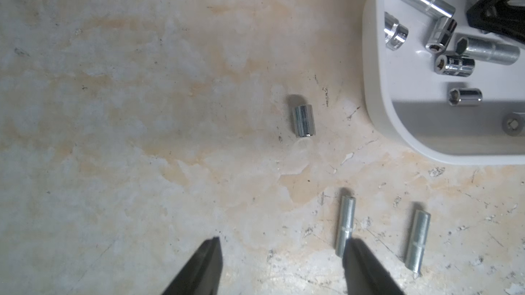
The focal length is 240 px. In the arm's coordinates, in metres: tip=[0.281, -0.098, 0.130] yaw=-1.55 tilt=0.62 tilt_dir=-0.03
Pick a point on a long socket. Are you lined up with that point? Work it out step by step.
Long socket: at (344, 226)
Where the gripper would land, going straight down: (284, 195)
Offset right in the image ≈ 0.051 m
Offset up in the image ≈ -0.022 m
Image right, in the arm's axes = (cos(yaw), sin(yaw)) = (cos(-1.55), sin(-1.55)) = (0.021, -1.000)
Image up, in the arm's axes = (-sin(yaw), cos(yaw)) = (1.000, 0.021)
Move = offset right · image right + offset up · image up = 0.051 · (0.021, -1.000) + (-0.022) · (1.000, 0.021) = (-0.021, -0.051) m
Target = tip + move = (0.281, -0.098) + (-0.021, -0.051) = (0.260, -0.149) m
Distance to move = √((-0.021)² + (-0.051)²) = 0.055 m
Lined up (within 0.02 m)? 0.055 ≥ 0.02, so no
